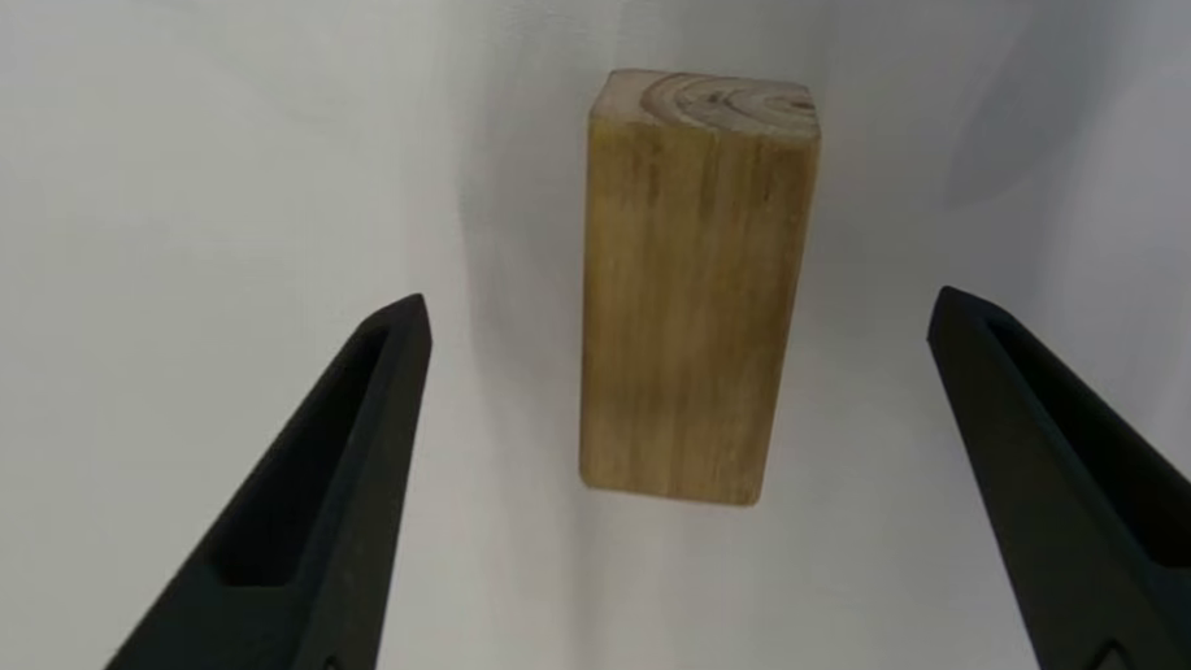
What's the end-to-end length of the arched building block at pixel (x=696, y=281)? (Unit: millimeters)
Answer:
It comes to about 62 mm.
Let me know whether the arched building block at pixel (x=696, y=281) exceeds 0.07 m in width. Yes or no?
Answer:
no
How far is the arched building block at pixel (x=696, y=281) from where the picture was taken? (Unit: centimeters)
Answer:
About 11.0 cm.
